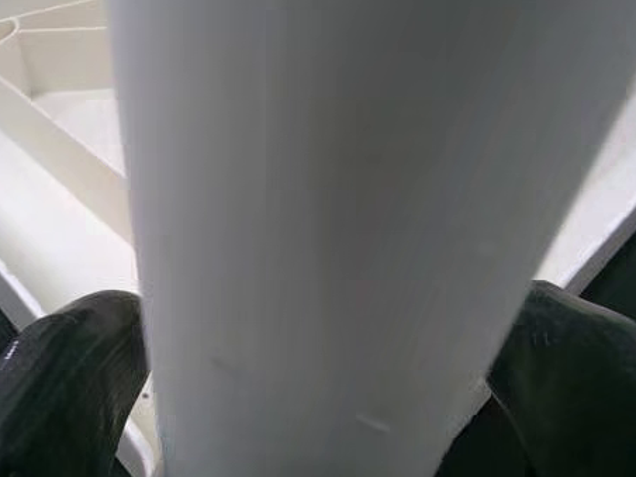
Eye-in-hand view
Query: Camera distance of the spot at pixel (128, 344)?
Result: 7.6 centimetres
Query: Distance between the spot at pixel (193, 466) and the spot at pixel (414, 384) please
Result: 3.0 centimetres
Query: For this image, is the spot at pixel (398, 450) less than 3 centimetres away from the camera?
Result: No
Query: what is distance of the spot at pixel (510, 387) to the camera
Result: 8.1 centimetres
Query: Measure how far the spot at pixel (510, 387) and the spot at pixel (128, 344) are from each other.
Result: 5.3 centimetres
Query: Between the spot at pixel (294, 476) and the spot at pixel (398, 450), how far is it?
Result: 1.2 centimetres
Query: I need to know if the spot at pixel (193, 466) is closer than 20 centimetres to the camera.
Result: Yes
